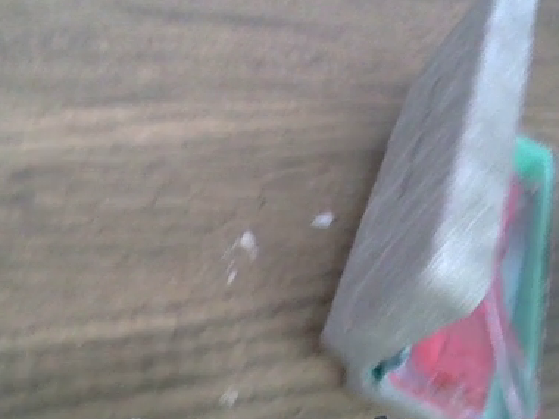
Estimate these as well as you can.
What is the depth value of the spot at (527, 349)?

21.9 centimeters

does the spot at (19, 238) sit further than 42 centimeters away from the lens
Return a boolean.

false

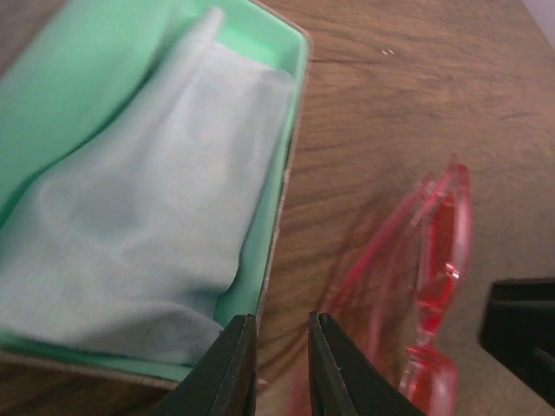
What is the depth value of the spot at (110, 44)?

12.7 centimeters

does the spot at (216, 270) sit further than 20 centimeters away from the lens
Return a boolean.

false

